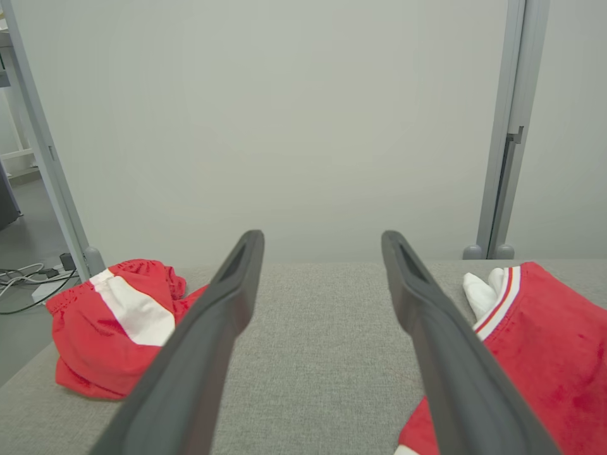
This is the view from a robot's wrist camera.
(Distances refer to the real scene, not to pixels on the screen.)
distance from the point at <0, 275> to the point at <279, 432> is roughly 1602 mm
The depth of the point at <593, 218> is 603 mm.
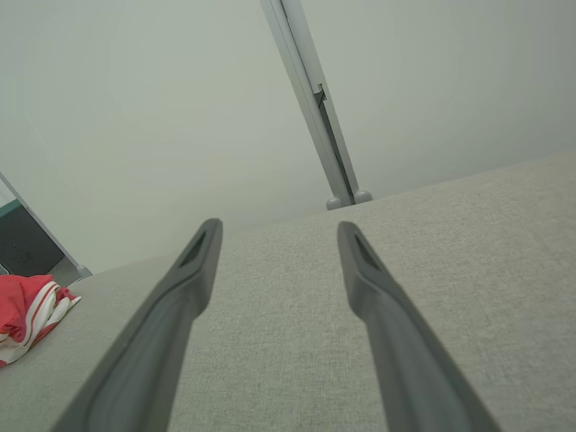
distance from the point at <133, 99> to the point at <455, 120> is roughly 713 mm
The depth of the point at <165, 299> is 73 mm.
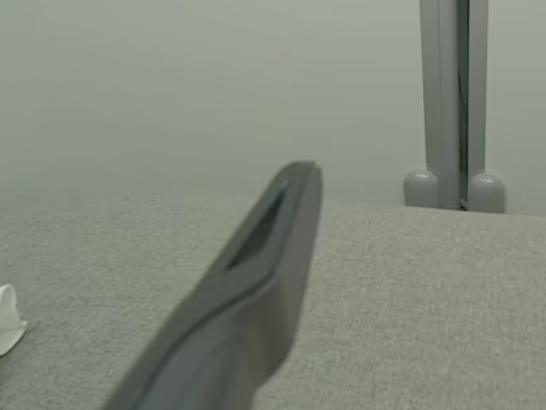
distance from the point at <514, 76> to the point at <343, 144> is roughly 201 mm
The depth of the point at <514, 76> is 596 mm.
